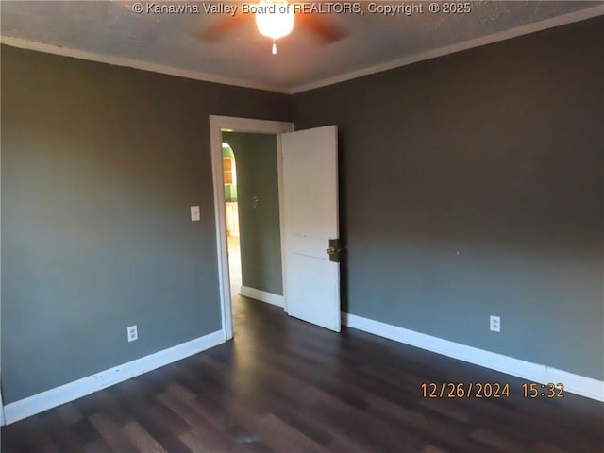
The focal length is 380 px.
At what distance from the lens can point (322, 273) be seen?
140 inches

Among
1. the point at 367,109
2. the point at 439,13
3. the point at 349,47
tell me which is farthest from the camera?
the point at 367,109

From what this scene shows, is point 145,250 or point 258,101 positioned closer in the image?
point 145,250

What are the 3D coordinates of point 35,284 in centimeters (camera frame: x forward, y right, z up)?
(235, -165, -36)

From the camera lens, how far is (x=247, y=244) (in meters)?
4.60

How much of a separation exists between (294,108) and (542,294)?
8.80 feet

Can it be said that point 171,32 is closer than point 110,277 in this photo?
Yes

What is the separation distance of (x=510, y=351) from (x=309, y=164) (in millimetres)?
2183

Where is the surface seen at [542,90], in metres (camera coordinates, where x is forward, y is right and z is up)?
(2.36, 1.49, 0.85)

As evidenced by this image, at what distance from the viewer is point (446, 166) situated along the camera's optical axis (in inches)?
111

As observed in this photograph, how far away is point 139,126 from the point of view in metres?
2.76

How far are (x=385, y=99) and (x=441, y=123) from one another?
531 millimetres

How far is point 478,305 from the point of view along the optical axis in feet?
9.11

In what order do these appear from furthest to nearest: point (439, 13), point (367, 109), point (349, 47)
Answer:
point (367, 109)
point (349, 47)
point (439, 13)

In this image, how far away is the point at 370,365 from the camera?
9.44ft

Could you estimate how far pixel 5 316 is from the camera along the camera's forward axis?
7.41 ft

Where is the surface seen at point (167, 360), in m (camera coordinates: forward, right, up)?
(3.01, -1.07, -1.06)

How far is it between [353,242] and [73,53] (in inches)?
100

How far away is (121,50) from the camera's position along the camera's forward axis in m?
2.48

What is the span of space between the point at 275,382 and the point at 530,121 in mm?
2440

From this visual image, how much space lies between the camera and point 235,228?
9148 mm

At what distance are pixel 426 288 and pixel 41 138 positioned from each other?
9.48ft
